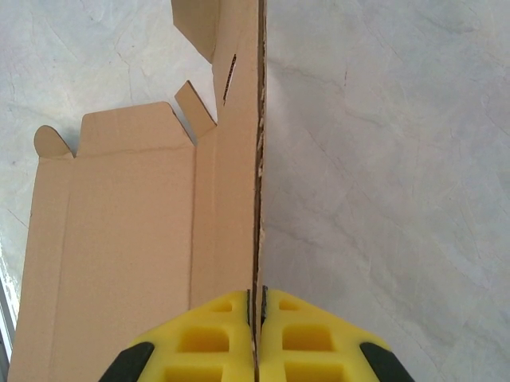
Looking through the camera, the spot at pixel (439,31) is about 13.1 in away.
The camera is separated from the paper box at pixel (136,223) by 12.9 in.
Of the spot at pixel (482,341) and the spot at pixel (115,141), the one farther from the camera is the spot at pixel (115,141).
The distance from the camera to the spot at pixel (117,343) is 12.0 in.
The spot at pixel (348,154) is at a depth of 12.7 in.
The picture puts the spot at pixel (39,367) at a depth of 12.4 in.
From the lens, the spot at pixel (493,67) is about 12.5 in away.
